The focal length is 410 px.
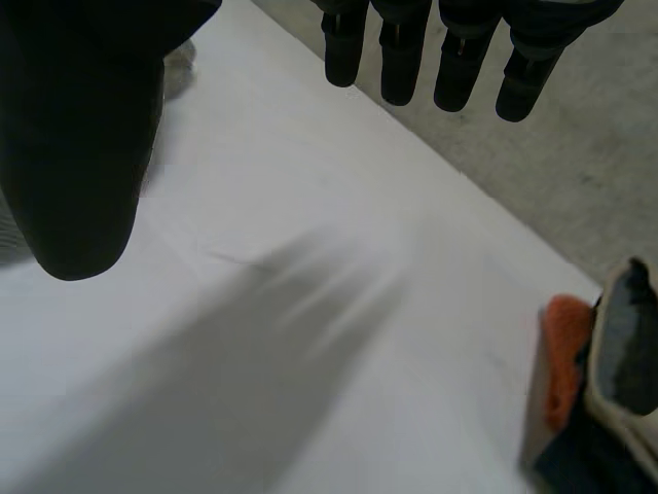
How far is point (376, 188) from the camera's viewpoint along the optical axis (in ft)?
1.448

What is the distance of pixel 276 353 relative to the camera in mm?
226

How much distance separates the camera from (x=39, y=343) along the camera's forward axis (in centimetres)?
17.2

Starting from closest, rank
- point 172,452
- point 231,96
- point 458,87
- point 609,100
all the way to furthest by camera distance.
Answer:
point 458,87 → point 172,452 → point 231,96 → point 609,100

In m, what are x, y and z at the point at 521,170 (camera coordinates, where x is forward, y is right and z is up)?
(0.626, 0.305, 0.114)

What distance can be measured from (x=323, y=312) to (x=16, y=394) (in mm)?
163

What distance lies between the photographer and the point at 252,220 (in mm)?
297

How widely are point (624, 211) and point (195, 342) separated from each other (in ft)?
2.050

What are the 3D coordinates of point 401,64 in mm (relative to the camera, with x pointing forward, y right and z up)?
(133, 25, 59)

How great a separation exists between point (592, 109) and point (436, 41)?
0.810 ft

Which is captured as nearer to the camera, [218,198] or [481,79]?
[218,198]

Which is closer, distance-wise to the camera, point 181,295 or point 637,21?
point 181,295

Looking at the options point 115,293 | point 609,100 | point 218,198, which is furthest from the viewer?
point 609,100

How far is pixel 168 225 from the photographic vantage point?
25.3cm

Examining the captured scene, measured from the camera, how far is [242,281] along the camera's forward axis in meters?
0.251

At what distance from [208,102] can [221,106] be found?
0.044 ft

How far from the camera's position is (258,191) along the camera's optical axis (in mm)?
326

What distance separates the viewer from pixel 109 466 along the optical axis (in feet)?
0.502

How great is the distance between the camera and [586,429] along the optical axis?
23.6cm

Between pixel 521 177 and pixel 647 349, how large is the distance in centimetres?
43.0

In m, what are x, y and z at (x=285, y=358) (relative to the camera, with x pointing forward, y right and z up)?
(0.227, -0.022, -0.064)

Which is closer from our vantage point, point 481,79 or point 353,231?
point 353,231

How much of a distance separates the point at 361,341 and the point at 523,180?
19.32 inches
